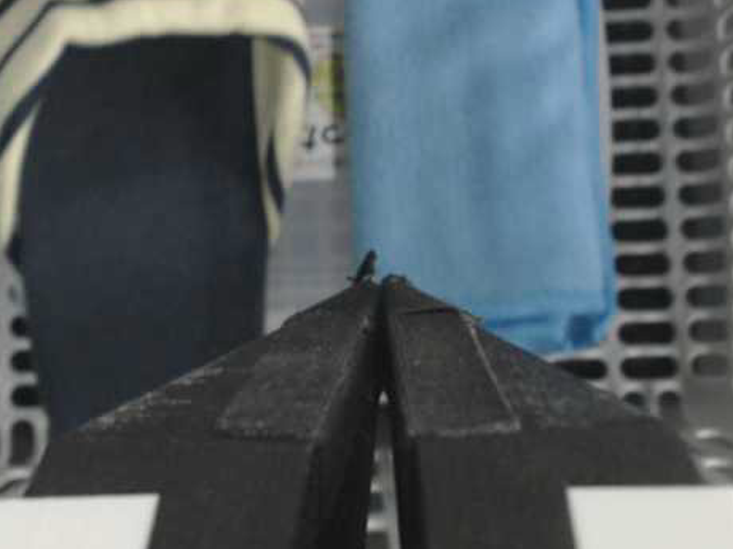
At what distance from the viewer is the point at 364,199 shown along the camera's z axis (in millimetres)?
307

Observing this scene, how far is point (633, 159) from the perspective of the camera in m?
0.352

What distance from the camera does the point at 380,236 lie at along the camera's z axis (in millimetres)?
303

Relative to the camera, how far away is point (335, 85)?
0.327m

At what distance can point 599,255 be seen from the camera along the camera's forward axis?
0.302 meters

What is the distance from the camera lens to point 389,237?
11.91 inches

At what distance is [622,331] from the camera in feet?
1.160

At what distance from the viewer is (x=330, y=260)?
0.327 meters

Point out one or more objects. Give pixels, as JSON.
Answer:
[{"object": "cloth", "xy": [469, 105]}]
